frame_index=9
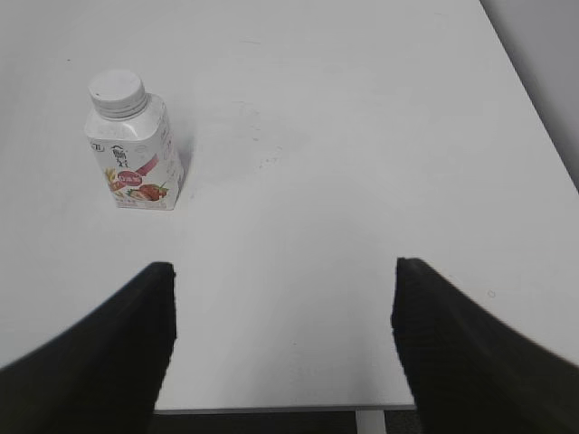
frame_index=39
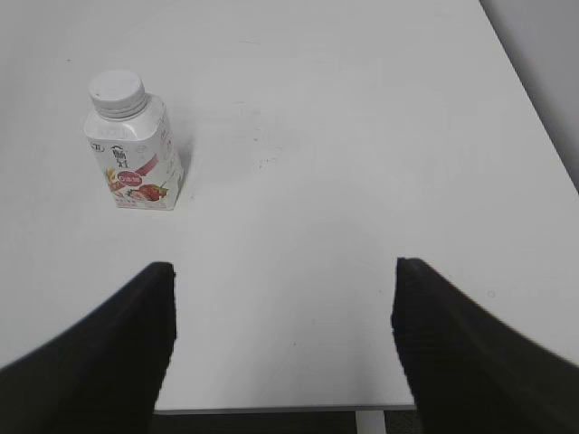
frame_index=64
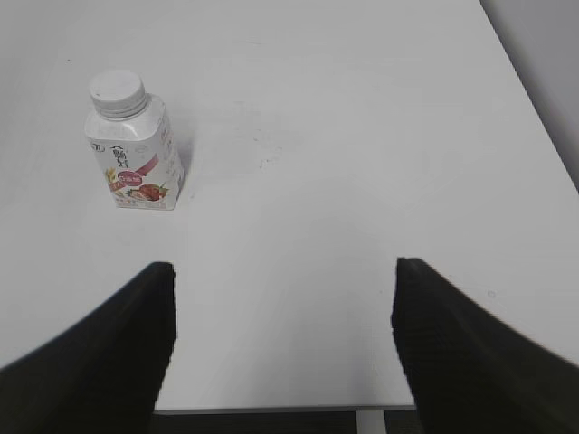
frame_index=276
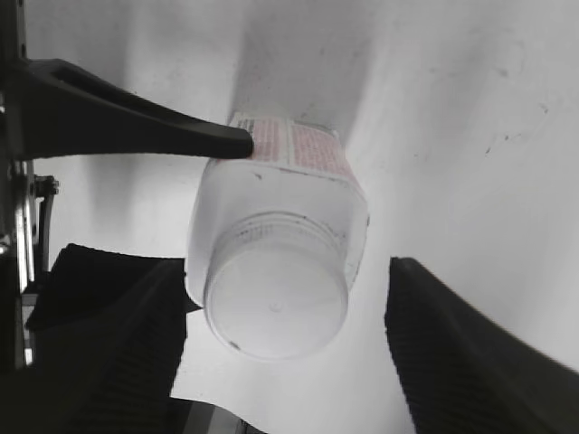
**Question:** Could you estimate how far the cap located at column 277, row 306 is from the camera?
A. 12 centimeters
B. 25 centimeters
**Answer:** A

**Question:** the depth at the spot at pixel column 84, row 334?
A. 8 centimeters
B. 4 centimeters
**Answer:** A

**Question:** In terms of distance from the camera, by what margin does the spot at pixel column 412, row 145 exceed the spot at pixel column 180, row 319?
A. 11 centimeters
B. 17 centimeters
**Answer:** A

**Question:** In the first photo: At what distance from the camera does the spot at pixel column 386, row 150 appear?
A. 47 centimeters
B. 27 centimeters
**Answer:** A

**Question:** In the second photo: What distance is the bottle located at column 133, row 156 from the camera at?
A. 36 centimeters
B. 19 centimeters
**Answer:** A

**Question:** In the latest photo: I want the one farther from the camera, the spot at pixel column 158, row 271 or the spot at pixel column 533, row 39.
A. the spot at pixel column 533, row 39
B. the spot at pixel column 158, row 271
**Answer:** A

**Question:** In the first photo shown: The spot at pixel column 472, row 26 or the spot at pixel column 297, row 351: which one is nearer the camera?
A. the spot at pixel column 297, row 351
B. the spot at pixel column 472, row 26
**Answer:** A

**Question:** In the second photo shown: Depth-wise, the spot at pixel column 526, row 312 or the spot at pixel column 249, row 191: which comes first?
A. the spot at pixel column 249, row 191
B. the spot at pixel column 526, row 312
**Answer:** B

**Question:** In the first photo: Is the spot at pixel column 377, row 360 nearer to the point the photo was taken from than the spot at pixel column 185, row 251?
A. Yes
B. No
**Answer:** A

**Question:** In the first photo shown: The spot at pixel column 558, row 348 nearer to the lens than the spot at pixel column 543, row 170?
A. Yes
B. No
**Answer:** A

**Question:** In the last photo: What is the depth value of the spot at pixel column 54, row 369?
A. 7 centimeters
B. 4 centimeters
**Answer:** A

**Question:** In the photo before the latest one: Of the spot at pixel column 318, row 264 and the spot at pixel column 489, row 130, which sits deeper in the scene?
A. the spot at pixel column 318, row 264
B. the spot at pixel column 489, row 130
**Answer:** B

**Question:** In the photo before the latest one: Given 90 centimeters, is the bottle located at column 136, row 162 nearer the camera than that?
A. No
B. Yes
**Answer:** B

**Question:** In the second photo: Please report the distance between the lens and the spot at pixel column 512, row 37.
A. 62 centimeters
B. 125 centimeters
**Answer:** A

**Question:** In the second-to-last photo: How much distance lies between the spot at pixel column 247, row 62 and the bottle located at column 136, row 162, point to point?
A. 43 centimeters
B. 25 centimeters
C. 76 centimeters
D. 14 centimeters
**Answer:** B

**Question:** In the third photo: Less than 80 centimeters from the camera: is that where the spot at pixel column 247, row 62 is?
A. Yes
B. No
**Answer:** A

